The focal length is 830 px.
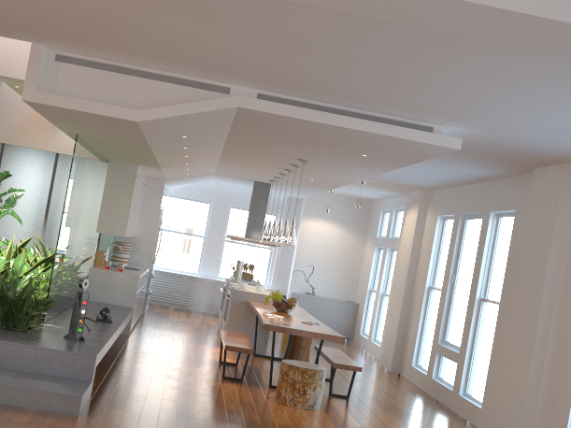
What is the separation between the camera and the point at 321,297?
15.5 m

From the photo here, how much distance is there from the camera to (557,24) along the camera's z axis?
349 centimetres

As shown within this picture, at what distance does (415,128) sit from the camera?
6.76 m

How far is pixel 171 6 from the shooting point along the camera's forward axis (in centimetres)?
456

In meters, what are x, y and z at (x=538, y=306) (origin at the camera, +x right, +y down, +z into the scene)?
(2.29, 0.84, 7.49)

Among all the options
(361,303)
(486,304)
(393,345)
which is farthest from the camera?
(361,303)

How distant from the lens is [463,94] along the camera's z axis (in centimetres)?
548

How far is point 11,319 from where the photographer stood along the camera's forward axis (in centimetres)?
732

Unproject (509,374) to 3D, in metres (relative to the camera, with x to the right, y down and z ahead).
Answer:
(2.13, 1.52, 7.85)

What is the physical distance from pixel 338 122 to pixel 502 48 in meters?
2.37

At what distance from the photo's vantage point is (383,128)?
656 cm

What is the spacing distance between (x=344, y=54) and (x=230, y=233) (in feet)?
38.3

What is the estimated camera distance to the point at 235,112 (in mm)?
6747

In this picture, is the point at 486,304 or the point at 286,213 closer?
the point at 486,304

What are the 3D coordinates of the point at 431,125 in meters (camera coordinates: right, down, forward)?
(1.18, -0.71, 6.74)

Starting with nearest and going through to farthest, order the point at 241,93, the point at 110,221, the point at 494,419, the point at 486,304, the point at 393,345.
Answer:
the point at 241,93, the point at 494,419, the point at 486,304, the point at 110,221, the point at 393,345

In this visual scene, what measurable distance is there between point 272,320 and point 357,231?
7.11 metres

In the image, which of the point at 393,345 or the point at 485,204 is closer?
the point at 485,204

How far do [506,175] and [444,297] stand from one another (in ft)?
7.34

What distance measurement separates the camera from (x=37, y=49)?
247 inches

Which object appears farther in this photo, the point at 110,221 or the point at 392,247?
the point at 392,247

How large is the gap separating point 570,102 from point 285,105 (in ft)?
7.23

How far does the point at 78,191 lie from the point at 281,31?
15.7 feet
